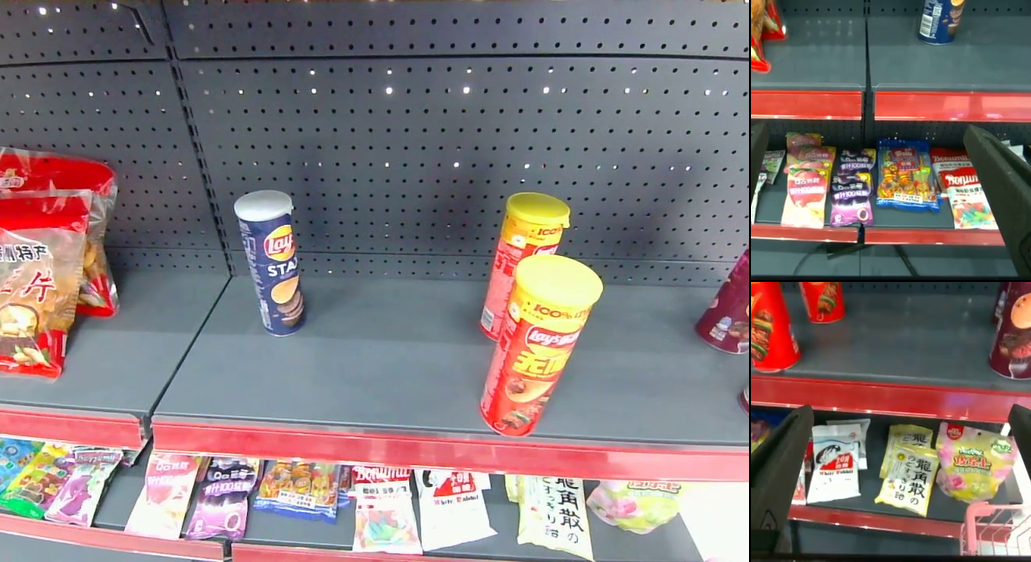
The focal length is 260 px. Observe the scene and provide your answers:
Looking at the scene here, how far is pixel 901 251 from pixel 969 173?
17.03 inches

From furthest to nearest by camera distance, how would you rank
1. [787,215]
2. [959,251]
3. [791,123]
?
[959,251], [791,123], [787,215]

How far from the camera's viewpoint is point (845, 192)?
0.671 meters

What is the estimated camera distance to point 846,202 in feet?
2.132

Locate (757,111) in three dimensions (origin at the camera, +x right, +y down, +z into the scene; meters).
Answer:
(-0.189, -0.041, 0.343)

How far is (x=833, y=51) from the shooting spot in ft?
1.424

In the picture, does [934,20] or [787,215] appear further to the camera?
[787,215]

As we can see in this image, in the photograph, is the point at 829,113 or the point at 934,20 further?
the point at 934,20

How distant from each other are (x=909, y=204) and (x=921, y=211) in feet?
0.126

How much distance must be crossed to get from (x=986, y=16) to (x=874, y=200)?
494mm

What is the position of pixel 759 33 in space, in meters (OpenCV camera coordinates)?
(-0.219, -0.179, 0.404)

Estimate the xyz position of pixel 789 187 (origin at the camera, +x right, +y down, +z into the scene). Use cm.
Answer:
(-26.6, 12.7, 64.7)

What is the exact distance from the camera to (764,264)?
85.9 centimetres

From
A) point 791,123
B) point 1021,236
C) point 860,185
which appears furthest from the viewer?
point 791,123

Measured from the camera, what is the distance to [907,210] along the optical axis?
26.43 inches

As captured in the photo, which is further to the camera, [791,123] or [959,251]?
[959,251]

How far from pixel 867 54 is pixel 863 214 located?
38.7 centimetres

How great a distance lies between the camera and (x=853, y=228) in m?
0.616

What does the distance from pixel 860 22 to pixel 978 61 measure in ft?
0.834

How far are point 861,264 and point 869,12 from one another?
0.811 m

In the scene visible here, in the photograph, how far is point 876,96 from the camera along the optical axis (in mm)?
353

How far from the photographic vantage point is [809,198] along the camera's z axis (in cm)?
63.7

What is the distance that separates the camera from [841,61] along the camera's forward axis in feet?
1.334
